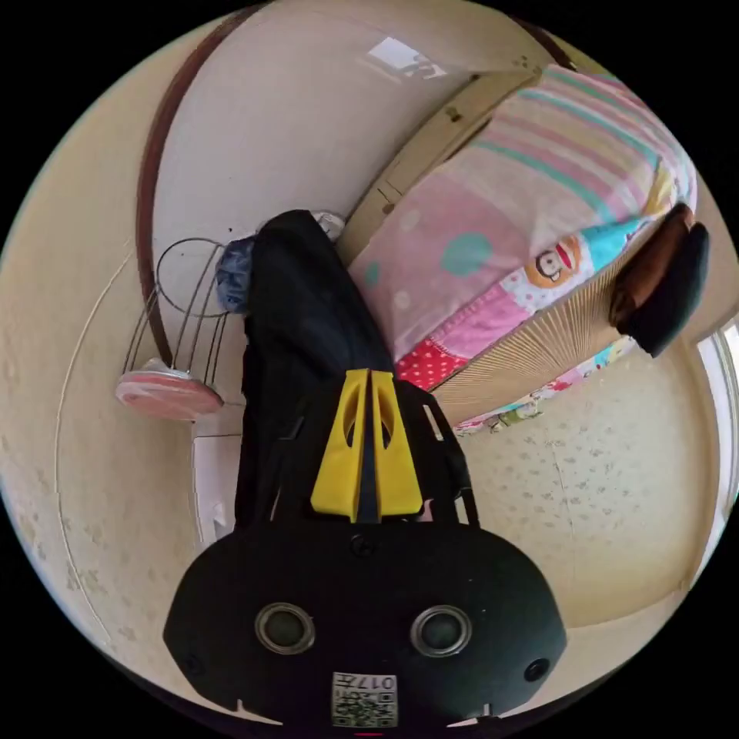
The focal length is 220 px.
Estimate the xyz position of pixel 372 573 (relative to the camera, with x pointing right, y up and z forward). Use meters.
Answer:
(0.000, -0.047, 0.040)

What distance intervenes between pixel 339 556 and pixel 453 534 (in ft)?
0.101

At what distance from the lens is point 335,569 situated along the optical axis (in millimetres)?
40

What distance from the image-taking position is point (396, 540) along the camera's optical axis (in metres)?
0.048

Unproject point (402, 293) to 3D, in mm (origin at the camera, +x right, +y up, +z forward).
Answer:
(43, 119, 294)

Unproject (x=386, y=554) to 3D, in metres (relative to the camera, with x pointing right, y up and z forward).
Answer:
(0.004, -0.045, 0.044)

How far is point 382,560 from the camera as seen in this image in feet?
0.140

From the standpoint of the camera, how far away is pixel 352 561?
0.139 ft

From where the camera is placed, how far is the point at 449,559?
0.042 meters

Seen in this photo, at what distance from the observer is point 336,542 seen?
0.153ft

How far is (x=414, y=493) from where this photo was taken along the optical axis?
0.065 m

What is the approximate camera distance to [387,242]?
29.9 cm

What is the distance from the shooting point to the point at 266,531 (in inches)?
1.88
